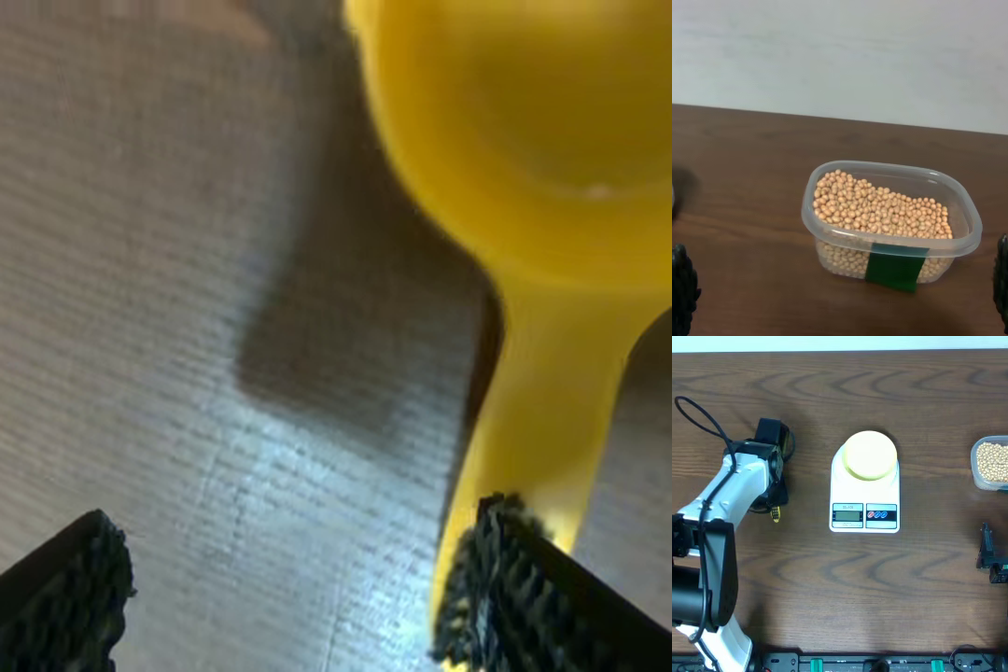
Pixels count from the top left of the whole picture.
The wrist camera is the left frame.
Aligning with the bright yellow scoop @ 576,168. Lateral correction? Vertical correction?

right: 45 millimetres; up: 54 millimetres

Ignoring left-right and up-down, how far ahead of the fingers along the gripper's axis is the bright yellow scoop @ 576,168?

27 millimetres

